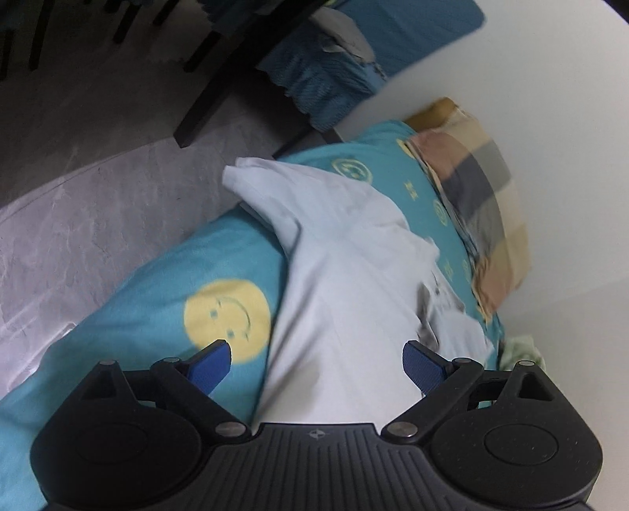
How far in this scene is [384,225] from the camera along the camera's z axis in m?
0.419

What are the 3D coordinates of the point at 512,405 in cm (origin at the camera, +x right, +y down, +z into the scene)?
(5.4, 3.6, 6.2)

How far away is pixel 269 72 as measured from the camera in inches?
28.87

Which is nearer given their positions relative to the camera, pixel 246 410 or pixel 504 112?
pixel 246 410

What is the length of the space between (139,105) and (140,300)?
74.5 cm

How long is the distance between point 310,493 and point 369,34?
1.242 metres

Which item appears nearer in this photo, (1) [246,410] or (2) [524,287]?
(1) [246,410]

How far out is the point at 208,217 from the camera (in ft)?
2.348

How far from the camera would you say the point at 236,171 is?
302 millimetres

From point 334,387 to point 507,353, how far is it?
0.897m

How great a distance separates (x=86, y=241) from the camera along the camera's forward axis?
1.531 ft

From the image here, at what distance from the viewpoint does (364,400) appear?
28.5 cm

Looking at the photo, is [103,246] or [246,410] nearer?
[246,410]

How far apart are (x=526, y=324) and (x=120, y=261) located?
1.678 meters

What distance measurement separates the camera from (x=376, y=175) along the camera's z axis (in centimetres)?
51.2

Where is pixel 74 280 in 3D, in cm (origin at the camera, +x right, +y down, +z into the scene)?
(-47.8, 0.9, 43.4)

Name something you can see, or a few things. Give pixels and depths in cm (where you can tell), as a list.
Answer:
- white wall [550,98]
- pale white cotton T-shirt [346,275]: 32.7 cm

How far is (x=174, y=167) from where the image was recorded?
2.202 feet
